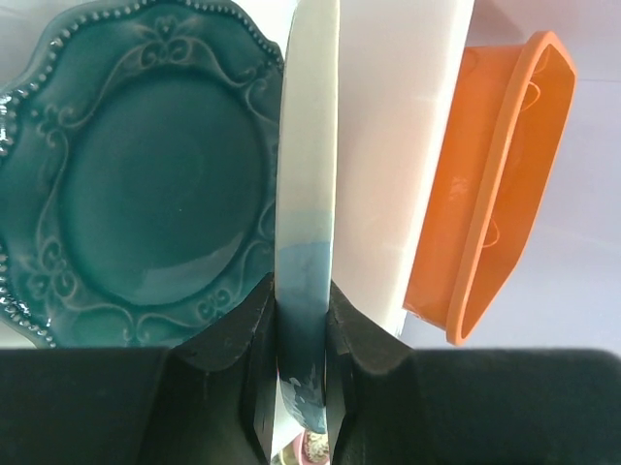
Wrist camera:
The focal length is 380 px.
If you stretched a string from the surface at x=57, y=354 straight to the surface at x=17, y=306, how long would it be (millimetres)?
approximately 152 mm
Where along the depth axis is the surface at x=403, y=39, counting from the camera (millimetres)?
approximately 257 mm
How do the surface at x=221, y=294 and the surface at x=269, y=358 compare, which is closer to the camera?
the surface at x=269, y=358
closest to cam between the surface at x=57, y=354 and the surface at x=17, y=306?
the surface at x=57, y=354
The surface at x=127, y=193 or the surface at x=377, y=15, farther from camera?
the surface at x=377, y=15
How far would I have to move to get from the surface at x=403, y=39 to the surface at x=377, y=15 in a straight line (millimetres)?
approximately 24 mm
